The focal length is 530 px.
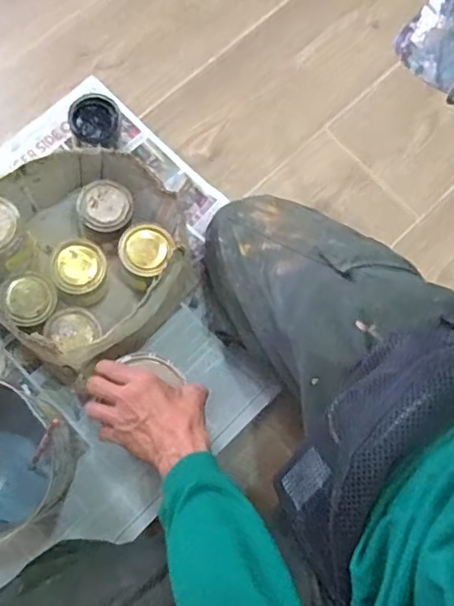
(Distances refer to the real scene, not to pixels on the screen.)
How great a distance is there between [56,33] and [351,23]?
1.549ft

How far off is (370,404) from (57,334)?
0.39 m

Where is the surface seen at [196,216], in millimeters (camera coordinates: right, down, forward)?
(-49, -125, 797)

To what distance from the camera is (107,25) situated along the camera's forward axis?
87.0cm

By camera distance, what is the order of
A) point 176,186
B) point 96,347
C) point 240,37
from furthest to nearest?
point 240,37
point 176,186
point 96,347

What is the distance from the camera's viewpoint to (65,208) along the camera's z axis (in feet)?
2.48

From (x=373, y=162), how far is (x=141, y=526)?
64.2 centimetres

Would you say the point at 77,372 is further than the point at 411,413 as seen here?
Yes

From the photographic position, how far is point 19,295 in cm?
63.7

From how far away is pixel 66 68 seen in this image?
2.760 feet

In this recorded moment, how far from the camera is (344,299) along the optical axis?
0.52 meters

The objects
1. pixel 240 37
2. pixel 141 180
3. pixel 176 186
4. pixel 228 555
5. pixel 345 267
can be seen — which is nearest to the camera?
pixel 228 555

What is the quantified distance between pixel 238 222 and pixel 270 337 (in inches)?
6.22

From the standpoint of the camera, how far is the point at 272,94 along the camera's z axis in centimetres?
88.9

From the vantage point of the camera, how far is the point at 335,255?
562 millimetres

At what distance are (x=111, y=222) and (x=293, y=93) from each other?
1.296 feet

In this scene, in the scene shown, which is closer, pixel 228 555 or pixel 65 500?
pixel 228 555

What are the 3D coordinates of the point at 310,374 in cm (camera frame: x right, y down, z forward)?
(7.8, 7.2, 52.8)

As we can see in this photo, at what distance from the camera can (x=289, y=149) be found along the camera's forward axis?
34.41 inches

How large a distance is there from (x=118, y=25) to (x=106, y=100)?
209 mm

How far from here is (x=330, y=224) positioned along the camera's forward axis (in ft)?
2.06

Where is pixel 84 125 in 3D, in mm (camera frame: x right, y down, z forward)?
(-197, -239, 722)

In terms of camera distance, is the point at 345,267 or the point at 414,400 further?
the point at 345,267
